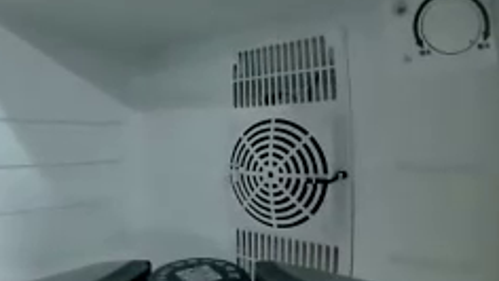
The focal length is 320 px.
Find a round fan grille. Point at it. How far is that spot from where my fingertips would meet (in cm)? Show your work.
Where the fingertips would meet: pixel (189, 254), depth ≈ 10.7 cm
Round fan grille: pixel (284, 172), depth ≈ 23.1 cm
Forward = object depth - fingertip depth = 23.1 - 10.7 = 12.4 cm
Right of the fingertips ≈ 6.3 cm
Down from the fingertips ≈ -0.2 cm
Distance = sqrt(forward^2 + right^2 + down^2) = sqrt(12.4^2 + 6.3^2 + (-0.2)^2) = 13.9 cm
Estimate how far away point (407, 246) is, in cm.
17.8
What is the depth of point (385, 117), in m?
0.193
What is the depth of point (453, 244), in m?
0.159
